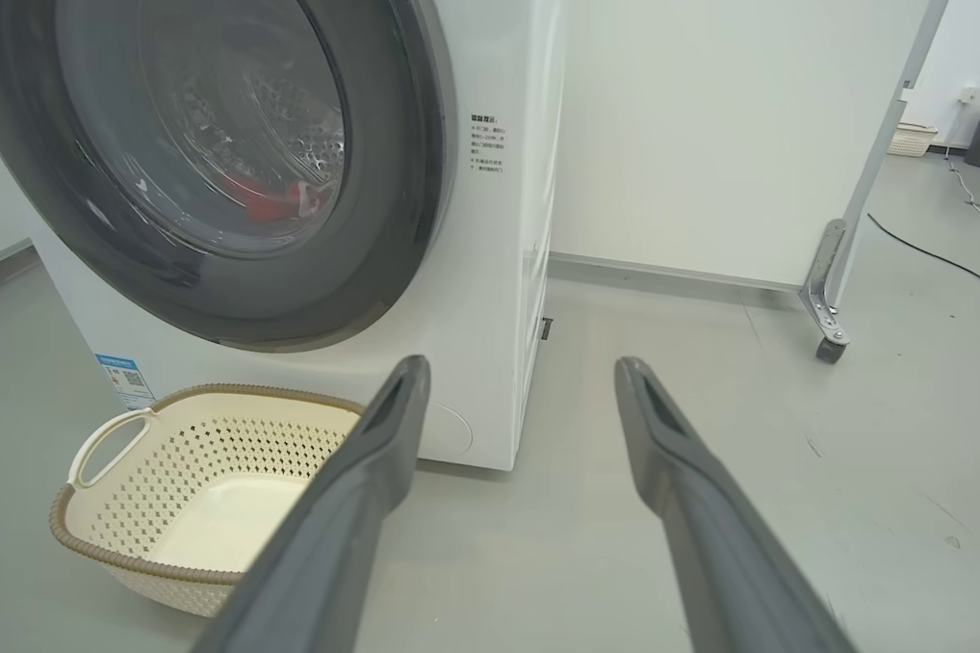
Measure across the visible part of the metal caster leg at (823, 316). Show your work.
True size ≈ 25.1 cm
Edge pixels: (822, 235), (825, 362)
Size in the image = √((825 - 822)² + (362 - 235)²) = 127 px
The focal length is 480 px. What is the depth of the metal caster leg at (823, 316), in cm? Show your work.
Distance = focal length × true size / size in the image = 480 × 25.1 / 127 = 94.9 cm
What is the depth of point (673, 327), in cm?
97.6
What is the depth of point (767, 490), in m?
0.65
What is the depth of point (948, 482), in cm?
66.4
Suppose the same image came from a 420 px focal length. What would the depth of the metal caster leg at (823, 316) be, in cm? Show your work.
Distance = focal length × true size / size in the image = 420 × 25.1 / 127 = 83.0 cm
